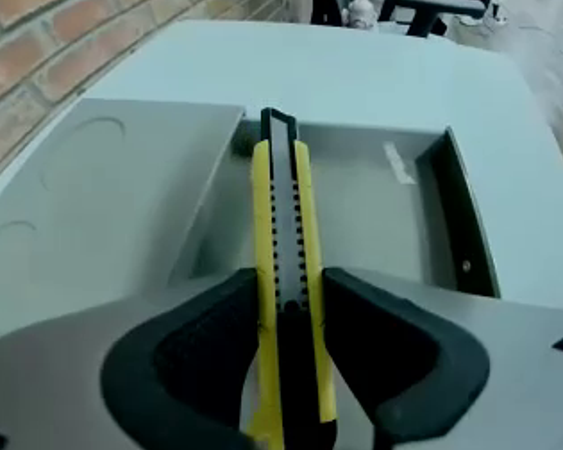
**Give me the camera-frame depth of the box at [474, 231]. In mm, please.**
145 millimeters.

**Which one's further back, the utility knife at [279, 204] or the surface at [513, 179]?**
The surface at [513, 179].

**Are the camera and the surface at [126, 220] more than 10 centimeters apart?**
Yep.

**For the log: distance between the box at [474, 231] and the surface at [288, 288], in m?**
0.116 meters.

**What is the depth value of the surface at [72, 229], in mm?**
143 millimeters.

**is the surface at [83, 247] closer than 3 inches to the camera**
Nope.

